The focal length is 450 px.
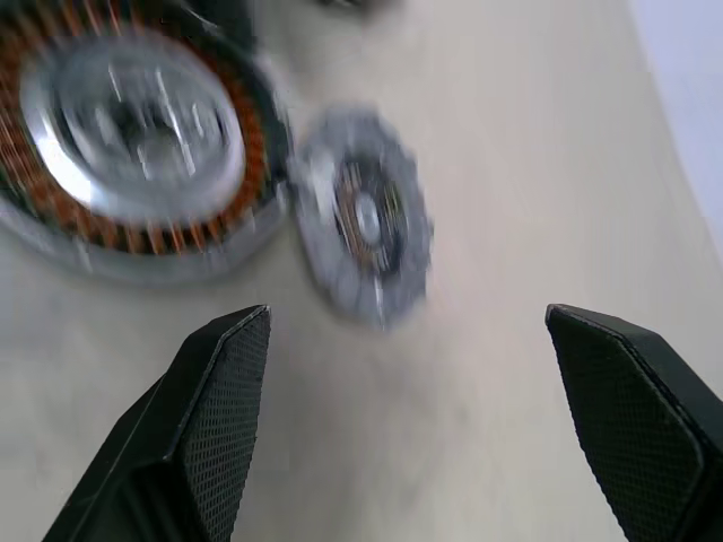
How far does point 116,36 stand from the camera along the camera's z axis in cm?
12.4

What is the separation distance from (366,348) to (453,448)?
0.067m

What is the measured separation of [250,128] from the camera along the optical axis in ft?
0.488

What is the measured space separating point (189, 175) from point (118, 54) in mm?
38

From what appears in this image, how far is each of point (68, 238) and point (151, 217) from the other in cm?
2.1

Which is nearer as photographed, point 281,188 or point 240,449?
point 240,449

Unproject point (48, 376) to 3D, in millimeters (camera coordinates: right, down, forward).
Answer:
(-81, 27, 115)

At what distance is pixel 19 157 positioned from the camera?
0.355ft

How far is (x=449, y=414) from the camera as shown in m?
0.207

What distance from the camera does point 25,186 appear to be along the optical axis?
0.357 ft

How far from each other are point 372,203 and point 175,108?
0.086 meters

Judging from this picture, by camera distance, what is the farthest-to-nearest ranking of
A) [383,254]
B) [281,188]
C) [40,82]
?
1. [383,254]
2. [281,188]
3. [40,82]

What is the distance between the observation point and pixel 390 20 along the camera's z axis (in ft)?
0.789

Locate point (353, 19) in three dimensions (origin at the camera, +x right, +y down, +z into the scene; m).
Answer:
(-0.003, -0.127, 0.221)

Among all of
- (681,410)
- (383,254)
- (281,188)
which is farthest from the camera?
(383,254)

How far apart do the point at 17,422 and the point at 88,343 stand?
0.94 inches

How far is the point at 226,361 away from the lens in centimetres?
7.3

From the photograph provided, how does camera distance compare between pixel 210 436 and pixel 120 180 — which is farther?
pixel 120 180

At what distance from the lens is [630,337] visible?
75 mm

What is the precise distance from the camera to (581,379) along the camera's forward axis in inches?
3.40

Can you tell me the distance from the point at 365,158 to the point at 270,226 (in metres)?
0.058

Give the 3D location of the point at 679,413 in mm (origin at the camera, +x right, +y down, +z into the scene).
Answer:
(44, 19, 62)

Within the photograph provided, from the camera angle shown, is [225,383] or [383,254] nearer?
[225,383]
